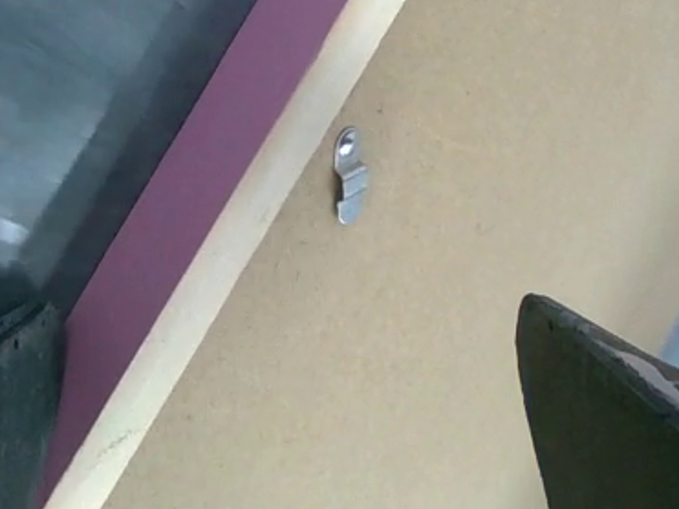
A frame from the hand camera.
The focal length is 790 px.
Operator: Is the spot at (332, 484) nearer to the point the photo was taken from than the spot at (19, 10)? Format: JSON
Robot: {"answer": false}
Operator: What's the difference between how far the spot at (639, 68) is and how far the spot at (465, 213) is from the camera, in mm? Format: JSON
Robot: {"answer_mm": 57}
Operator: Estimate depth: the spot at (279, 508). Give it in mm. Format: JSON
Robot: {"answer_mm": 228}
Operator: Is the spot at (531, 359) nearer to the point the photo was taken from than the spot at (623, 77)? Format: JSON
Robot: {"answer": true}
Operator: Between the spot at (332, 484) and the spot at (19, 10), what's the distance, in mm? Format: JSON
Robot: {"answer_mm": 177}
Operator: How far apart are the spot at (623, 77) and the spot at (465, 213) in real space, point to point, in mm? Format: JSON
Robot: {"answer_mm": 95}
